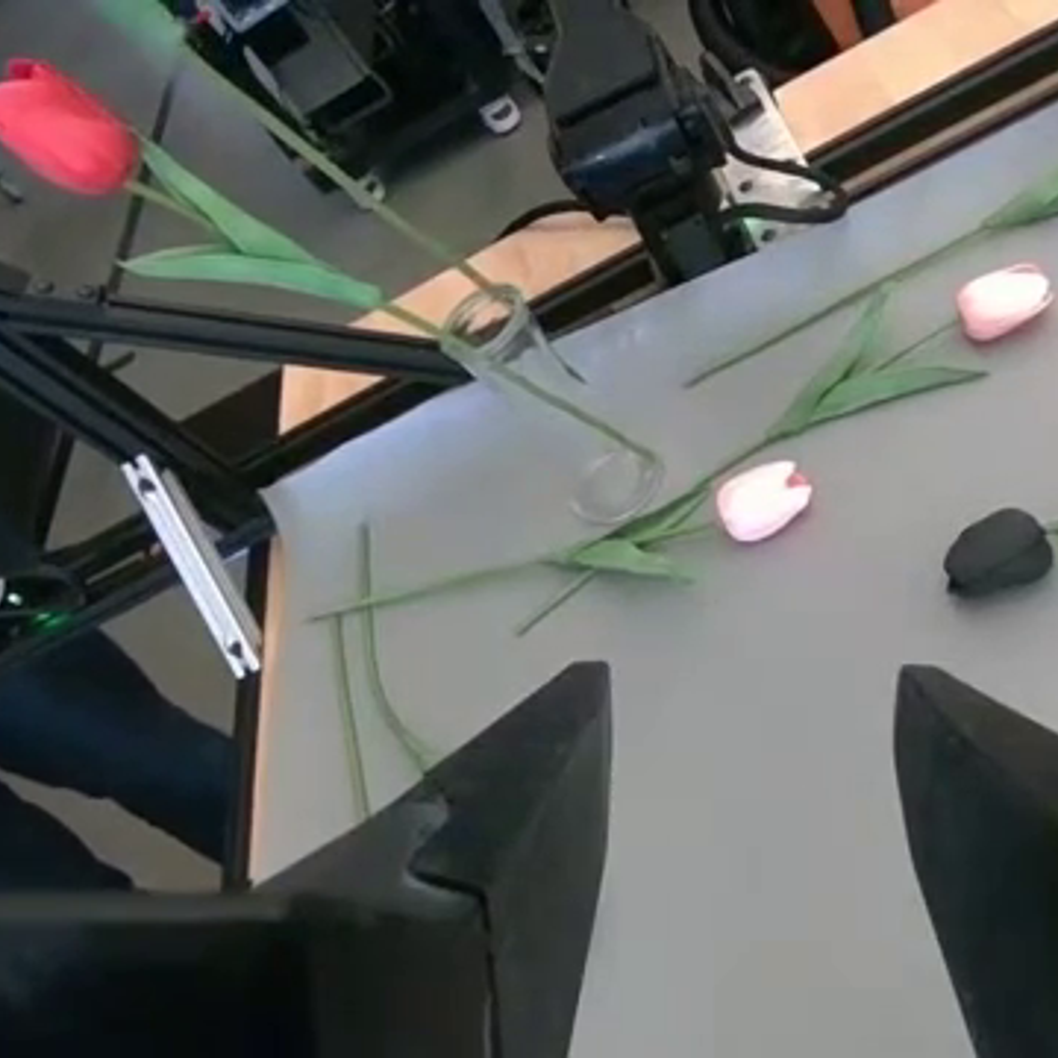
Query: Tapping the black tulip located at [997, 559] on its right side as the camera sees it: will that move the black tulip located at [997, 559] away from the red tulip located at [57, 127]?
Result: no
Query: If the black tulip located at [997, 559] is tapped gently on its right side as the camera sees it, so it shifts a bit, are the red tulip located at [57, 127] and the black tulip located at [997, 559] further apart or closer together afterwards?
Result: closer together
